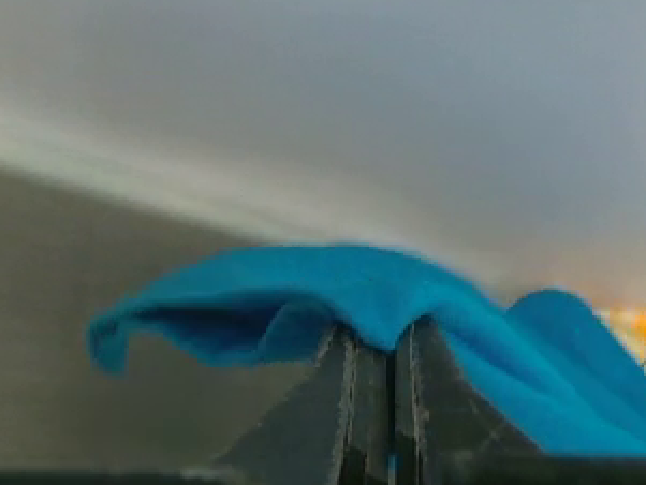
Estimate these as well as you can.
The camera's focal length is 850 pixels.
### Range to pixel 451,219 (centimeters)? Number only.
76.7

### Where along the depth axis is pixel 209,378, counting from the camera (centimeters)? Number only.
64.6

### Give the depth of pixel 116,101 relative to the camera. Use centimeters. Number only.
60.3

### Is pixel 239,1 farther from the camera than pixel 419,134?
no

